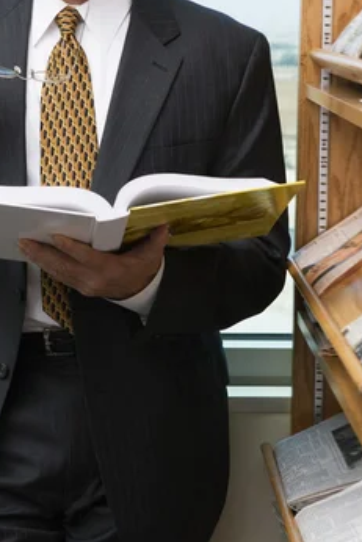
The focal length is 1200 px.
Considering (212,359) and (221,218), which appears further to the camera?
(212,359)

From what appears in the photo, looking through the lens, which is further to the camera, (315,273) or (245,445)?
(245,445)

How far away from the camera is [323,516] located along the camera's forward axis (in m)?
1.80

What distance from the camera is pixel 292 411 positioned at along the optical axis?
7.41 feet

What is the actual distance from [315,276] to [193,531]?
46 cm

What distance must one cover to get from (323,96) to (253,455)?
0.79m

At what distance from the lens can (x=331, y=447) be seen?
6.73 feet

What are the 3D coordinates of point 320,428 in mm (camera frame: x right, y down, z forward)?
(245, 277, 2138)

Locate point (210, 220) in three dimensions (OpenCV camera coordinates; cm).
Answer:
(4, -6, 153)

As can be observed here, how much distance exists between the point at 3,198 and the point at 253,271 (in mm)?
609

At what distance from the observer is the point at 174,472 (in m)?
1.93

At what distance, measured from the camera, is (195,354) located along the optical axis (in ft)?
6.43

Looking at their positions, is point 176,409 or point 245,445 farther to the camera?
point 245,445

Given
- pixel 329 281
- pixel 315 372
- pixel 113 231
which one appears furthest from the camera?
pixel 315 372

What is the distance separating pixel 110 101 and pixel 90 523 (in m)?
0.67

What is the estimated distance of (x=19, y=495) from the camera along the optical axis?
6.28ft

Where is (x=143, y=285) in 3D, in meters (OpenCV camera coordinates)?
(-0.05, 0.02, 1.72)

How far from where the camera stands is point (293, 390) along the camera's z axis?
2.25m

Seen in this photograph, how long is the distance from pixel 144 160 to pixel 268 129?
224mm

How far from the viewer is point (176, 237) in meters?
1.62

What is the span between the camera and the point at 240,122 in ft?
6.31

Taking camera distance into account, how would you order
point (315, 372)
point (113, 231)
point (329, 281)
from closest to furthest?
point (113, 231)
point (329, 281)
point (315, 372)

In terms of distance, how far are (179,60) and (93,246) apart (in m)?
0.51
